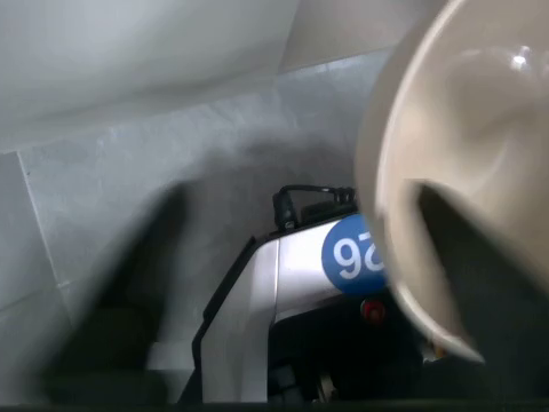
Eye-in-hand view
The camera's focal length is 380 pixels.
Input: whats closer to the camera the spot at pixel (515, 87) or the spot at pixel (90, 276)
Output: spot at pixel (515, 87)
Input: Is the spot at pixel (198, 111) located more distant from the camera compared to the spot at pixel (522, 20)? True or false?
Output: True
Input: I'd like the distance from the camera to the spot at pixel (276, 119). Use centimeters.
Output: 64.7
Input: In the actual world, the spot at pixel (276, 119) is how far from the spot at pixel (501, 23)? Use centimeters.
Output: 51.8
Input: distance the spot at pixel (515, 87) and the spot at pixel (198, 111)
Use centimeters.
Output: 53.9
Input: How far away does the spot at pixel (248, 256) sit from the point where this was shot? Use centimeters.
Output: 45.2
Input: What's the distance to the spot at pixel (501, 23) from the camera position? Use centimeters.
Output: 14.2
